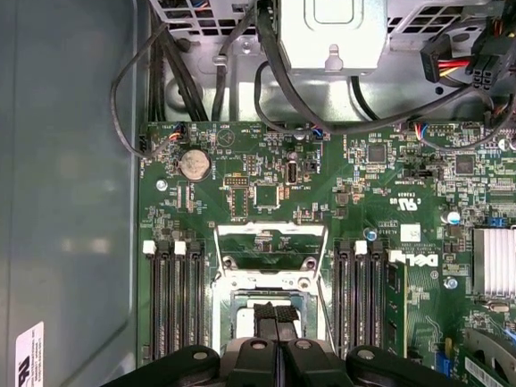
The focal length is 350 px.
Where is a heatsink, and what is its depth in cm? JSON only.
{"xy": [503, 250], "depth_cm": 22.0}
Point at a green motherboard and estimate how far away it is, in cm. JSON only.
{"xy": [398, 206], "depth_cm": 23.6}
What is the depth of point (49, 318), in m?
0.15
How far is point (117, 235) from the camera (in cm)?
21.8
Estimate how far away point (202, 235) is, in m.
0.24
